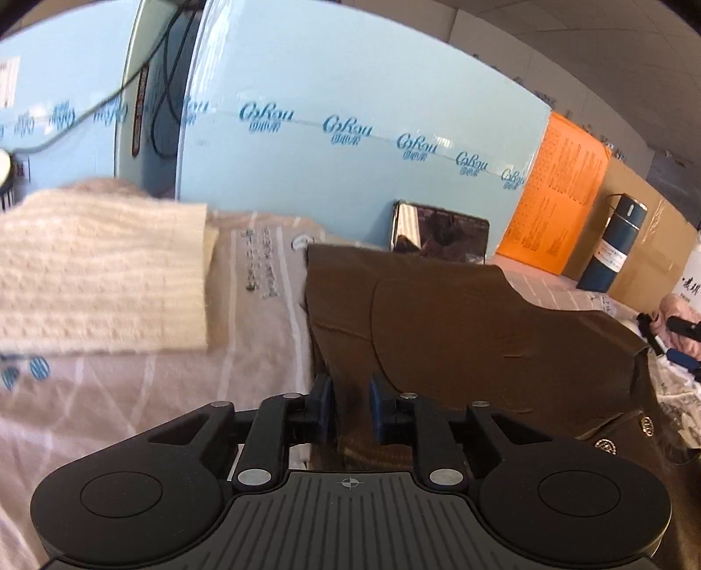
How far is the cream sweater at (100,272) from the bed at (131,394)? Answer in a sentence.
The distance of the cream sweater at (100,272) from the bed at (131,394) is about 9.5 centimeters.
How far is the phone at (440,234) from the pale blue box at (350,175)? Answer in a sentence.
The distance of the phone at (440,234) from the pale blue box at (350,175) is about 14.0 centimeters.
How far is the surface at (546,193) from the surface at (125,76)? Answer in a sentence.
The distance of the surface at (546,193) from the surface at (125,76) is about 62.5 centimeters.
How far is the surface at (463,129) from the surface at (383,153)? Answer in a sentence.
The distance of the surface at (463,129) from the surface at (383,153) is about 11.1 centimeters.
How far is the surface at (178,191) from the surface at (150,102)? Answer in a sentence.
The distance of the surface at (178,191) from the surface at (150,102) is about 12.4 centimeters.
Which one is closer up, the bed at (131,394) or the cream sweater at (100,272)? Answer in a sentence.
Between the bed at (131,394) and the cream sweater at (100,272), the one that comes first in depth is the bed.
